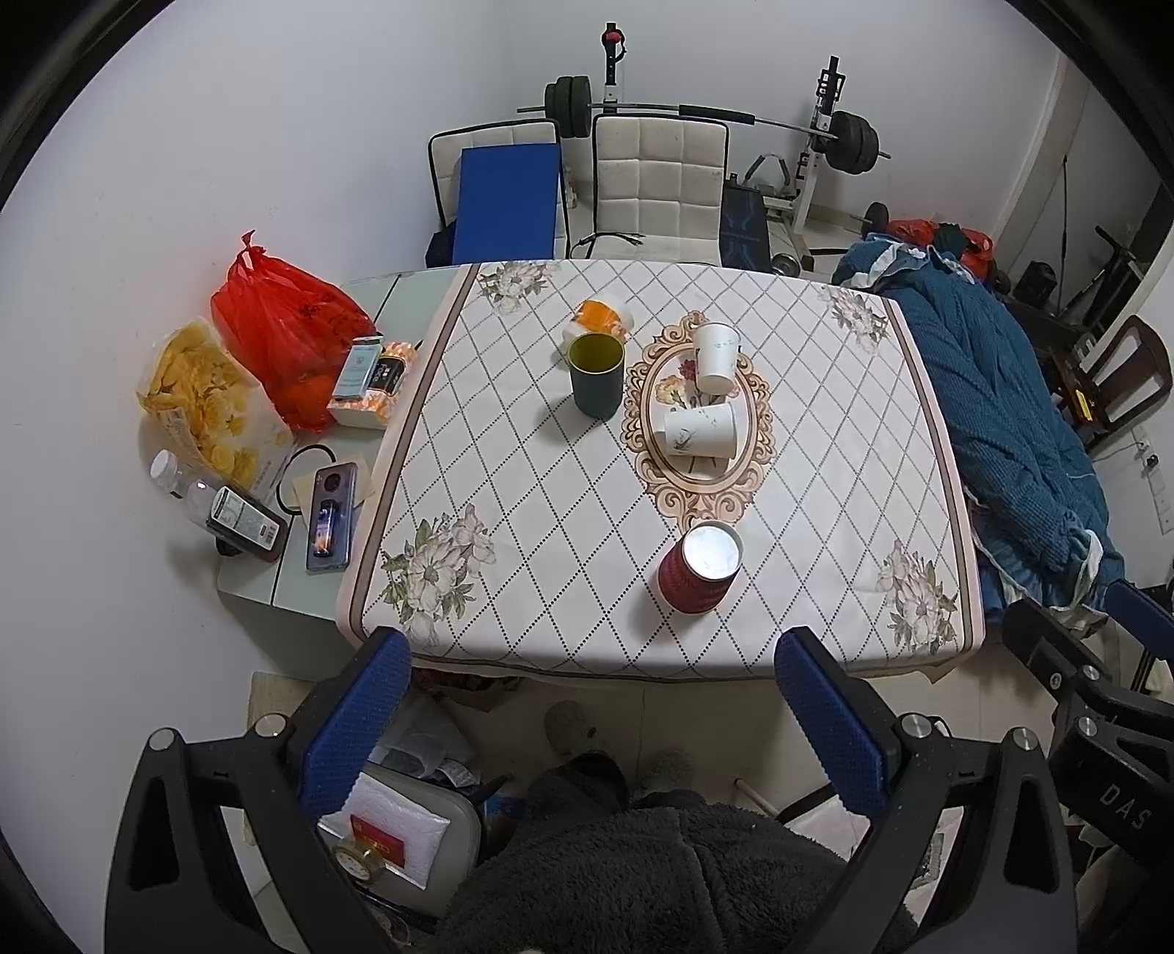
[INFO] width across the dark green cup located at (593, 356): 64 mm.
[INFO] the dark green cup located at (593, 356) major axis length: 111 mm.
[INFO] 3D distance between the bottle located at (234, 518) and the red bag located at (287, 326): 295 mm.
[INFO] the red paper cup located at (695, 574) or the dark green cup located at (593, 356) nearer camera: The red paper cup.
